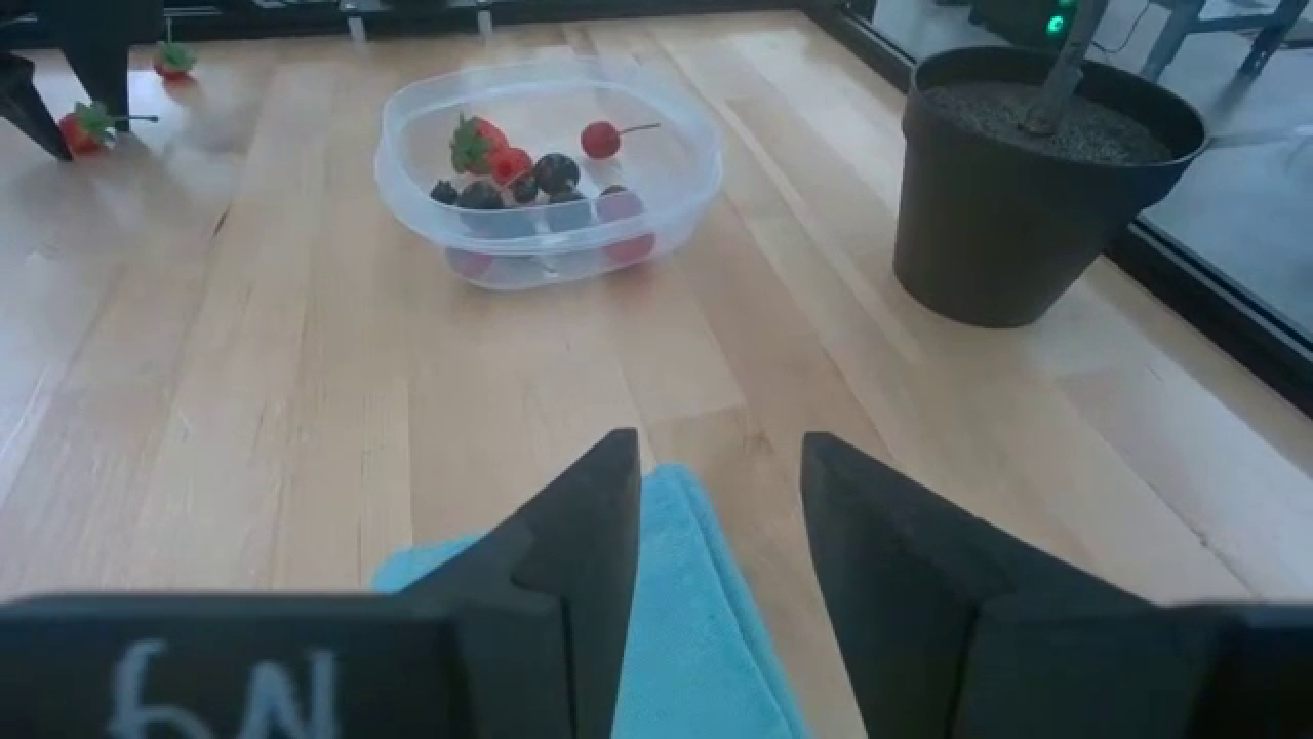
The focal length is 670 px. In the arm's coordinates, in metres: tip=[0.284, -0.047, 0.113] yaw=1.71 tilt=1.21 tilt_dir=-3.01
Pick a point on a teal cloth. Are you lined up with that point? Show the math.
Teal cloth: at (704, 686)
Where the gripper would land if it went straight down: (688, 724)
Error right in the picture: about 0.005 m
Error up in the picture: about 0.009 m
Picture right, in the arm's axes = (cos(yaw), sin(yaw)) = (cos(1.71), sin(1.71)) = (-0.139, 0.990)
Picture up, in the arm's axes = (-sin(yaw), cos(yaw)) = (-0.990, -0.139)
Move = error right * picture right + error up * picture up = 0.005 * (-0.139, 0.990) + 0.009 * (-0.990, -0.139) = (-0.010, 0.004) m
Target = tip + move = (0.284, -0.047) + (-0.010, 0.004) = (0.274, -0.043) m
Distance to move = sqrt((-0.010)^2 + 0.004^2) = 0.011 m
Lined up (within 0.02 m)? 0.011 < 0.02, so yes
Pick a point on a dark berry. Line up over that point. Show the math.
Dark berry: at (554, 171)
Where the gripper would land if it went straight down: (688, 724)
Error right in the picture: about -0.067 m
Error up in the picture: about 0.283 m
Picture right, in the arm's axes = (cos(yaw), sin(yaw)) = (cos(1.71), sin(1.71)) = (-0.139, 0.990)
Picture up, in the arm's axes = (-sin(yaw), cos(yaw)) = (-0.990, -0.139)
Move = error right * picture right + error up * picture up = -0.067 * (-0.139, 0.990) + 0.283 * (-0.990, -0.139) = (-0.271, -0.106) m
Target = tip + move = (0.284, -0.047) + (-0.271, -0.106) = (0.013, -0.153) m
Distance to move = sqrt((-0.271)^2 + (-0.106)^2) = 0.291 m
Lined up before moving (within 0.02 m)? 0.291 >= 0.02, so no
